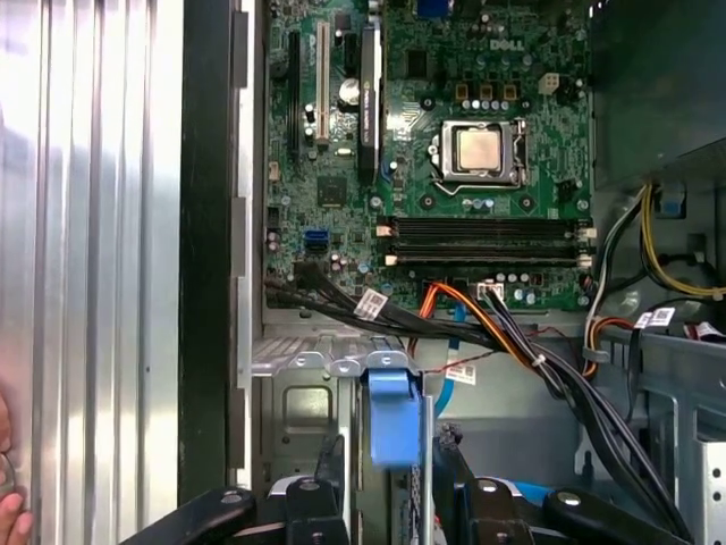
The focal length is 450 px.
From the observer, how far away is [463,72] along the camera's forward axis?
1.110ft

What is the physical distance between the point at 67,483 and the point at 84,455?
2.4cm

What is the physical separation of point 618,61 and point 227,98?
0.290m

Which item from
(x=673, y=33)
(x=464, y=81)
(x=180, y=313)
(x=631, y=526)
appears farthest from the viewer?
(x=464, y=81)

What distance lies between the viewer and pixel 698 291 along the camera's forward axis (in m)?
0.297

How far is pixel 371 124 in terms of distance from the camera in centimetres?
26.5

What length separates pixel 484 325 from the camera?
0.286m

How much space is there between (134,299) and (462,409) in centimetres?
26.8

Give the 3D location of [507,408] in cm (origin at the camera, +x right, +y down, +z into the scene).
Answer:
(11.5, 10.2, 35.3)

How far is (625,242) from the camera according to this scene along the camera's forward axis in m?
0.347

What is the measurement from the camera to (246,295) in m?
0.180

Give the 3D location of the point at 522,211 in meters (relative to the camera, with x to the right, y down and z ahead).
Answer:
(0.121, -0.050, 0.337)

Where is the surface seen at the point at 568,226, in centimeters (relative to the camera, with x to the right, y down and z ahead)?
(15.3, -3.9, 33.0)

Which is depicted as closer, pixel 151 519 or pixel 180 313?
pixel 180 313

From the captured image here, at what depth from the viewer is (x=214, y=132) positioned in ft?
0.571

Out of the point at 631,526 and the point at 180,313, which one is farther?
the point at 180,313

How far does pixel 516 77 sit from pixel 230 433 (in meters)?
0.317

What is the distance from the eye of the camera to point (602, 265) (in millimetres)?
334

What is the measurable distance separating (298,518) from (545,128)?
332mm

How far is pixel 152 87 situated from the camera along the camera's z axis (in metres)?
0.346

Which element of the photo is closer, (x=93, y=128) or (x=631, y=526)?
(x=631, y=526)

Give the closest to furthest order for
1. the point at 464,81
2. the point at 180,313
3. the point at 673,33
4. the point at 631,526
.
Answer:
the point at 631,526 → the point at 180,313 → the point at 673,33 → the point at 464,81

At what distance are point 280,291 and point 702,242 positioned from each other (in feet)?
1.081
